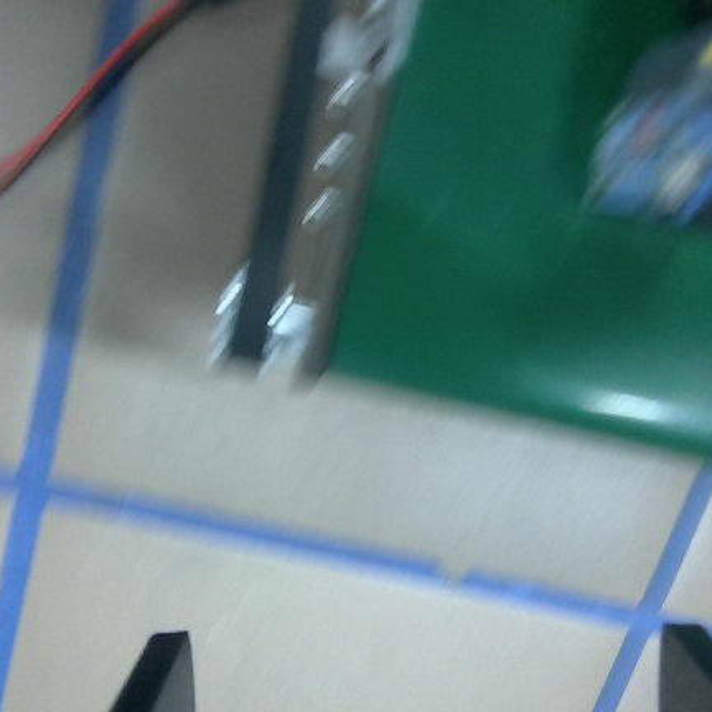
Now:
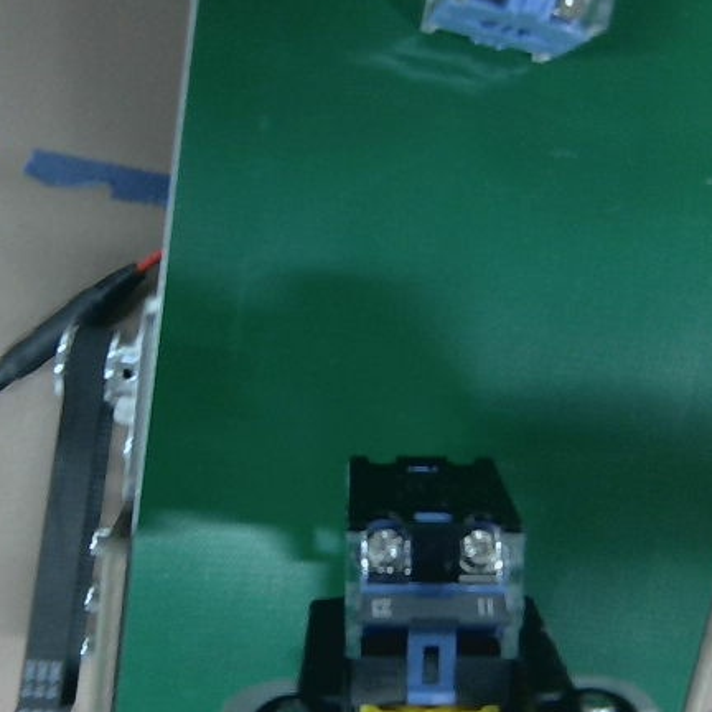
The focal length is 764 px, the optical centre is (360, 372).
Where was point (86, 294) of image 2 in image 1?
out of view
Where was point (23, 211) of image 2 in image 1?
out of view
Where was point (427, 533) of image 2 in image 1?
moved
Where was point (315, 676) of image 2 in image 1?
on the gripper
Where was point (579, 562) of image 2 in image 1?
out of view
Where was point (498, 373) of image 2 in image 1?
out of view
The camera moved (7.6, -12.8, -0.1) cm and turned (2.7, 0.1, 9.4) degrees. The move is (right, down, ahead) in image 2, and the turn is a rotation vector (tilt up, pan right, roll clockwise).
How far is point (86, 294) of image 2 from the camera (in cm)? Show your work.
Same point in image 1: out of view, so can't triangulate
Depth by eye: about 23.3 cm
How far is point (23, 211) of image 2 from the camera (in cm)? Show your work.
Same point in image 1: out of view, so can't triangulate
Depth by eye: about 23.1 cm
